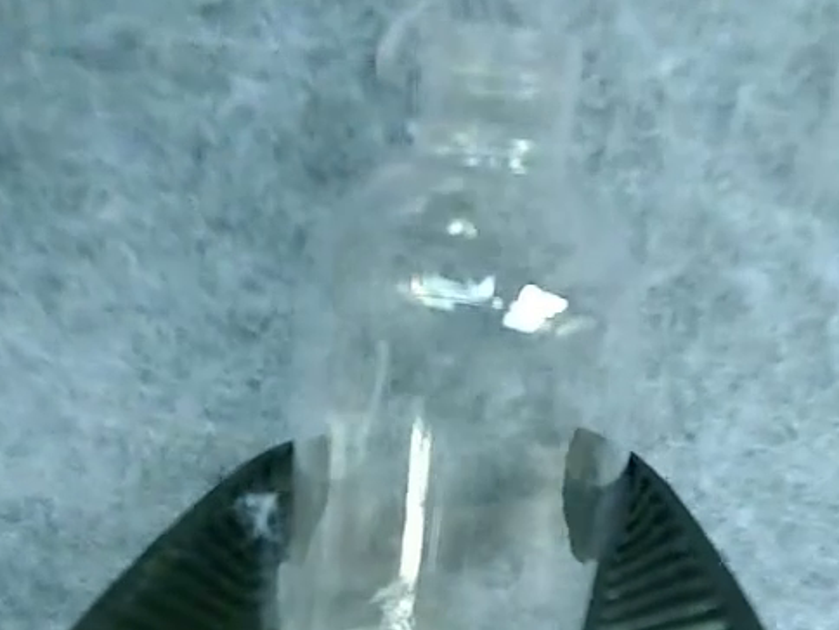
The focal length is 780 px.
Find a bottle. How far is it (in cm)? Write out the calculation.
Pixel: (429, 441)
Edge pixels: (299, 368), (601, 392)
Size in pixels = sqrt((601 - 299)**2 + (392 - 368)**2) = 303 px
Actual size ~ 4.6 cm
Distance = focal length * actual size / size in pixels = 780 * 4.6 / 303 = 11.8 cm
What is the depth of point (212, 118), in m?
0.10
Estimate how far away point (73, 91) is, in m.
0.10
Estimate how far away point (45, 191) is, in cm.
11.0
